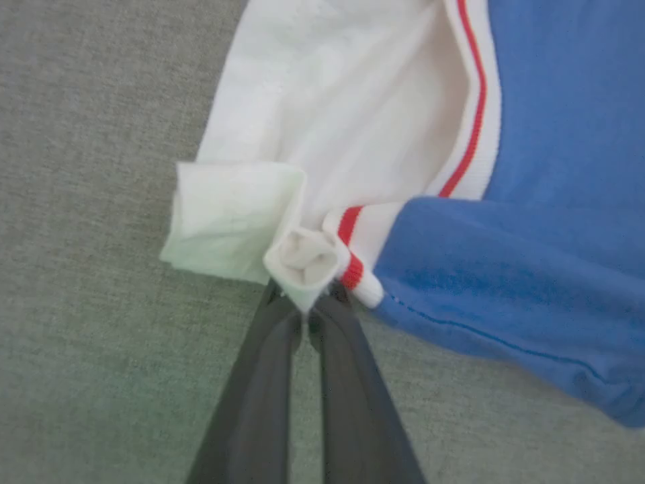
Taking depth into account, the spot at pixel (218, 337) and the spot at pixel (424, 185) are 3 in apart.
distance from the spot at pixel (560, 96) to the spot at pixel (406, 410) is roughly 5 in
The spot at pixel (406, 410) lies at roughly 4 in from the camera.
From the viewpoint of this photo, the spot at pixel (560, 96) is 4 in away.
